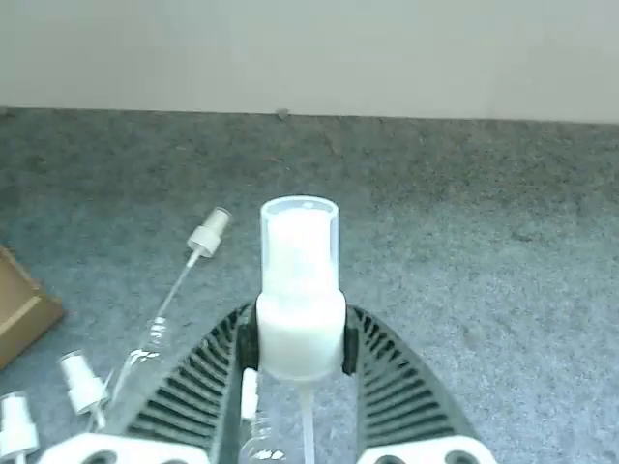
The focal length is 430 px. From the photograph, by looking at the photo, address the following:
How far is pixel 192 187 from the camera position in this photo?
1.306 ft

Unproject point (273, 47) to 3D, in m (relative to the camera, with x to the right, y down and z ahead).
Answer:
(-0.039, -0.150, 0.355)

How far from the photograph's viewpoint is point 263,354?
0.119m

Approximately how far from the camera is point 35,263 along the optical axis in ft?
1.185

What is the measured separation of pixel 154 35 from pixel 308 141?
0.158 m

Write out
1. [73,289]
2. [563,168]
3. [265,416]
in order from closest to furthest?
1. [265,416]
2. [73,289]
3. [563,168]

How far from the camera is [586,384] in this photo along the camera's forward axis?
341mm

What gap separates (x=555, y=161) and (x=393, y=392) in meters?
0.411

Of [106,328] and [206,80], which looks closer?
[106,328]

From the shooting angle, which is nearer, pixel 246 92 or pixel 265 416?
pixel 265 416

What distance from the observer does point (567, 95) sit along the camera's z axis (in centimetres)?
40.9

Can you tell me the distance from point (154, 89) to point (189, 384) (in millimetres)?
364

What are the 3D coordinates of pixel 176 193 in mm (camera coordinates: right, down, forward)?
(-130, -35, 394)

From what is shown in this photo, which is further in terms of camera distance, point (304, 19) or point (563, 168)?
point (563, 168)

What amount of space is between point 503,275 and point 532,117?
6.81 inches

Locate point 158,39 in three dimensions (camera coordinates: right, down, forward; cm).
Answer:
(-12.8, -15.3, 34.5)

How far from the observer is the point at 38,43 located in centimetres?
34.6

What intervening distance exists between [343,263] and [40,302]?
0.229 m

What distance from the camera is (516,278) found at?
1.232 ft

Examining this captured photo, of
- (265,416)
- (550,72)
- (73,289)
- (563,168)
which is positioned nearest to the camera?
(265,416)

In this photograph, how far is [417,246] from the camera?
383 millimetres

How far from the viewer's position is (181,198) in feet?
1.287

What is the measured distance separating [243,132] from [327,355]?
1.124 feet
